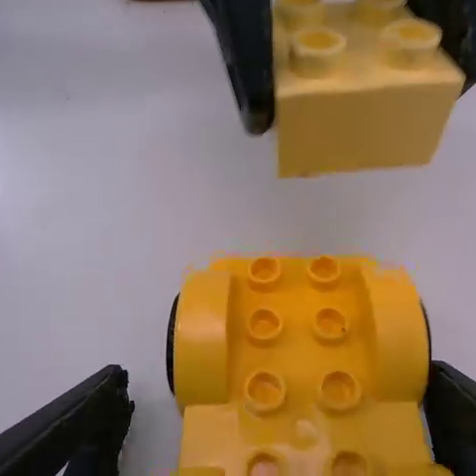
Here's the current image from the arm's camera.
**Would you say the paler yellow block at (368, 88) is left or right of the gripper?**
The side of the gripper that the paler yellow block at (368, 88) is on is the right.

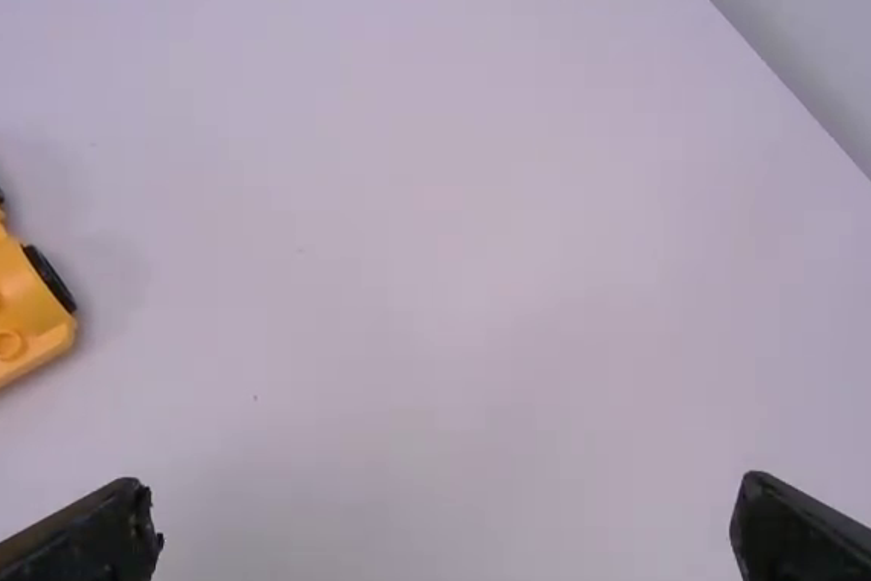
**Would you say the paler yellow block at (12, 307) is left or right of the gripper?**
The side of the gripper that the paler yellow block at (12, 307) is on is the left.

